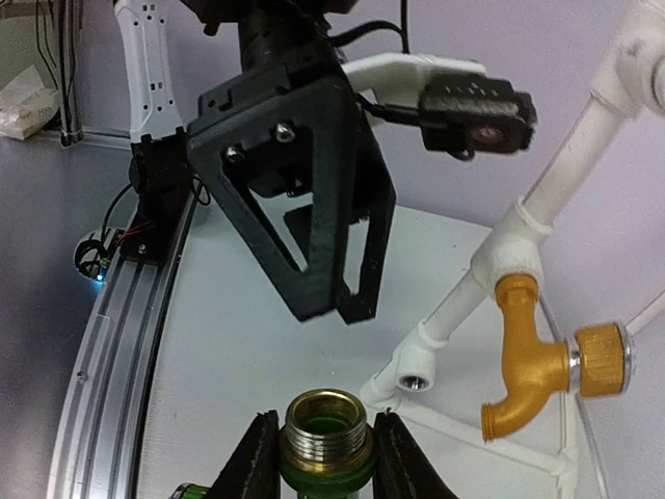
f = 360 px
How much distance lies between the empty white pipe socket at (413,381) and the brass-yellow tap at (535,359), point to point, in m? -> Around 0.187 m.
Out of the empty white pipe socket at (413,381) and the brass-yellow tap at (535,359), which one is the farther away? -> The empty white pipe socket.
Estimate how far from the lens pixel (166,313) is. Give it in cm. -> Around 44.0 cm.
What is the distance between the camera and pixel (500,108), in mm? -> Around 134 mm.
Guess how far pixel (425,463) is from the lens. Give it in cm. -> Around 6.6 cm.
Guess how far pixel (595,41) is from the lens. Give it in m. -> Around 0.468 m.
